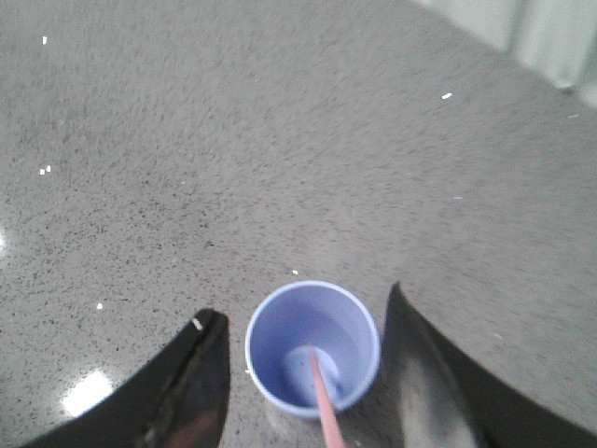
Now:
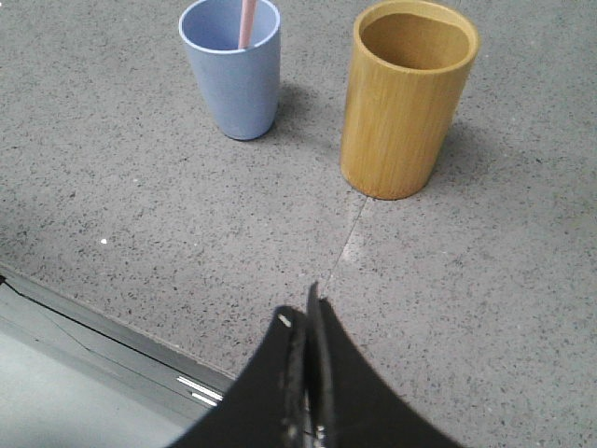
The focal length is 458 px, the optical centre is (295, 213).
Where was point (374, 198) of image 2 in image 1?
out of view
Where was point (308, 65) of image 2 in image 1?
hidden
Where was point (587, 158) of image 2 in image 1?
out of view
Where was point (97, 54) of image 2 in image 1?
[178, 206]
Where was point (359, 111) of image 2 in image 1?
out of view
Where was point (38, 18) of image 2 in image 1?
[134, 127]
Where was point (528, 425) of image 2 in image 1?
out of view
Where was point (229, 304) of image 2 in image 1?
out of view
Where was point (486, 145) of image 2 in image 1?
out of view
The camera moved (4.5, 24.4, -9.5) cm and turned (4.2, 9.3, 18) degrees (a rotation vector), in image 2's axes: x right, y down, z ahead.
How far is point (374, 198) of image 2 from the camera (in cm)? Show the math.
Same point in image 1: out of view, so can't triangulate
Estimated depth: about 39.0 cm
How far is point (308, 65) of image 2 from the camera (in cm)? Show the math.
Same point in image 1: hidden, so can't triangulate
Estimated depth: about 49.0 cm
